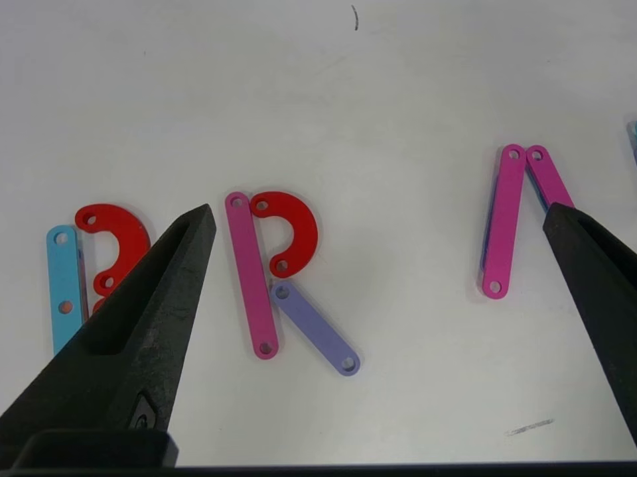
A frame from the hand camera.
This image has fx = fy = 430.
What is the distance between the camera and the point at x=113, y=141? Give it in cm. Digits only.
36.3

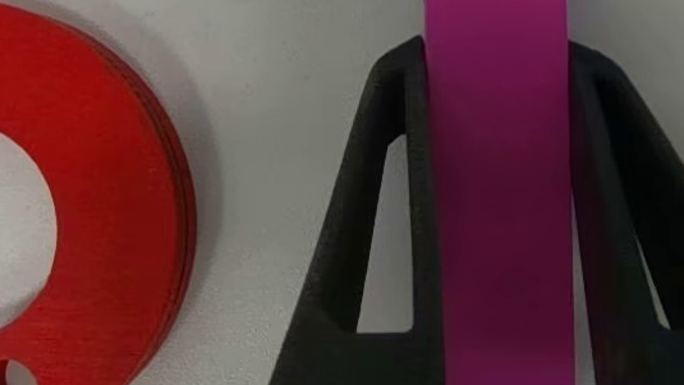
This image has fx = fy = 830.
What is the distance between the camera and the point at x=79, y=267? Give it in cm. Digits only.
12.8

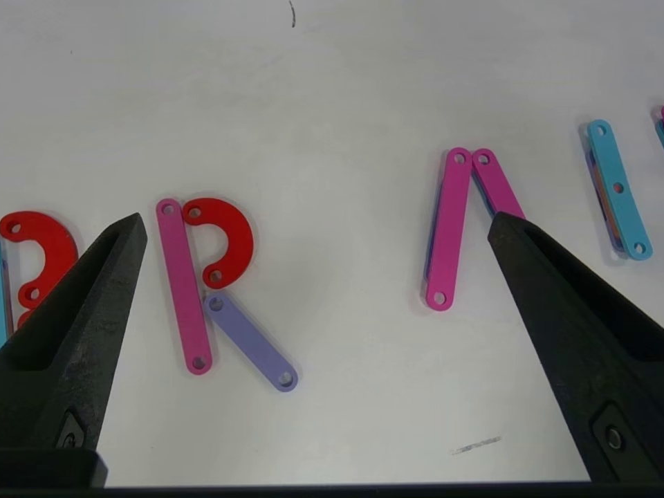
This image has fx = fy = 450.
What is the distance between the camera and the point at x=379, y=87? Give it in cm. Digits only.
38.9

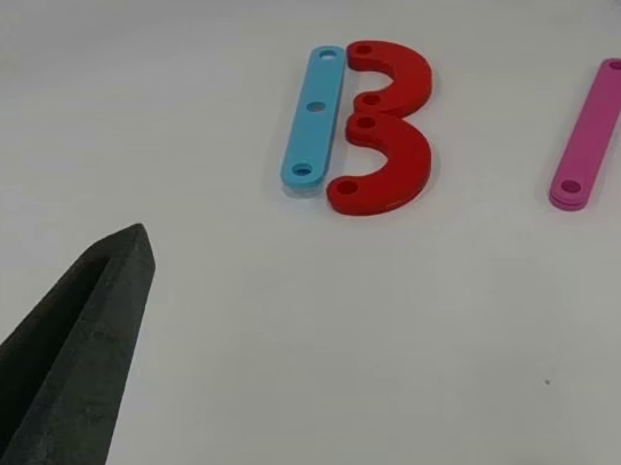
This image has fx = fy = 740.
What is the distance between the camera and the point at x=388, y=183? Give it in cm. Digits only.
32.8

